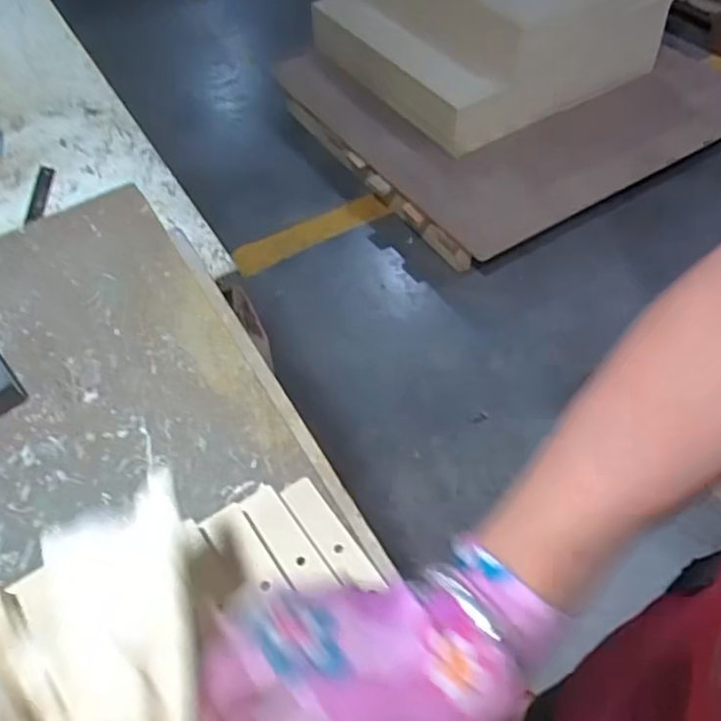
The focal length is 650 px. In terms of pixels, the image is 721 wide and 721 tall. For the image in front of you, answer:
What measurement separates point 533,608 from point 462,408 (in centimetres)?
151.1

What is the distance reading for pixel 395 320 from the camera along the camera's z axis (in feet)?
6.059

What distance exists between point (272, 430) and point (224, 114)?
2488 mm

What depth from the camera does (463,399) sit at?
1.786m

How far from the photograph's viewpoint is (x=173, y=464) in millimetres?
444

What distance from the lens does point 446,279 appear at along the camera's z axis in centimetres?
183.9

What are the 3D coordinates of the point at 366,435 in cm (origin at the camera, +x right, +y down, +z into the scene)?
(1.8, 20.4, 176.4)

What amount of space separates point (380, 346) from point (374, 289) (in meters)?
0.176

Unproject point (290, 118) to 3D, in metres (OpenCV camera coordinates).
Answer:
(-0.268, -0.923, 2.472)

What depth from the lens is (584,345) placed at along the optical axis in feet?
5.998

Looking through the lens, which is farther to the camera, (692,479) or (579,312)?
(579,312)

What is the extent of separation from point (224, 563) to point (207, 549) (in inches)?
0.46

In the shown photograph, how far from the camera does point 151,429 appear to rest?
0.460 meters

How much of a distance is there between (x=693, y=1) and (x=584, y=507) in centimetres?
274.5

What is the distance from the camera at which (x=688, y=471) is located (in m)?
0.291

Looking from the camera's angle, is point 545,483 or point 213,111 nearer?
point 545,483

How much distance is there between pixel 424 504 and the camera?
1.459 metres

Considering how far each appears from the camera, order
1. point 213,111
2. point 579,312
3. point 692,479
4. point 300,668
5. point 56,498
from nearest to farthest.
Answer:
1. point 300,668
2. point 692,479
3. point 56,498
4. point 579,312
5. point 213,111

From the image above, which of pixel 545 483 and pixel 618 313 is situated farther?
pixel 618 313

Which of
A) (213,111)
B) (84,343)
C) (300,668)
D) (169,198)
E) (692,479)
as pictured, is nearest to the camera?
(300,668)

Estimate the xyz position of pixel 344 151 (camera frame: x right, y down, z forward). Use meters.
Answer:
(-0.055, -0.713, 2.206)

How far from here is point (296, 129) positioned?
245.7 cm

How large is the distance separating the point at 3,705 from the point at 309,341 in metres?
1.630
